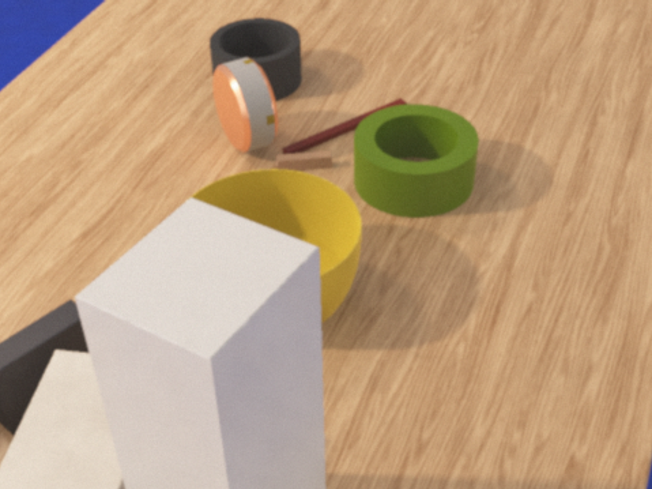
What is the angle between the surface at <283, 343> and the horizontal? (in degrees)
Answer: 90 deg
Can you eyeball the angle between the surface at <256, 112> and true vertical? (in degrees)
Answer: 21 deg
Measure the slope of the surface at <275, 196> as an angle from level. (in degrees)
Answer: 84 deg
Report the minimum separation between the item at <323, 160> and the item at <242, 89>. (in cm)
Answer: 1.6 centimetres
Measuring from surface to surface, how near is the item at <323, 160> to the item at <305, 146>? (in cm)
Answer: 1.2 centimetres
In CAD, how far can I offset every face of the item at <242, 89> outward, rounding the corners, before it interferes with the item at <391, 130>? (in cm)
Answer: 7.8 centimetres
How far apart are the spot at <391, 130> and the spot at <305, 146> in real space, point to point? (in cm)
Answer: 9.0 centimetres
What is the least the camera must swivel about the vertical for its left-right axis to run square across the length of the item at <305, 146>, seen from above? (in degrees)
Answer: 55 deg
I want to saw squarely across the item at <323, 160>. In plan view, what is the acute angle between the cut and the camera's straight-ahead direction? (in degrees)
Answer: 6 deg
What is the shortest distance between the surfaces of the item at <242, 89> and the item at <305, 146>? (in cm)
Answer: 1.1 centimetres
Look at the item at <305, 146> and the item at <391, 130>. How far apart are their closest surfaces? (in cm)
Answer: 4.6 centimetres
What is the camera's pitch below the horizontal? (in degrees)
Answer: 40 deg
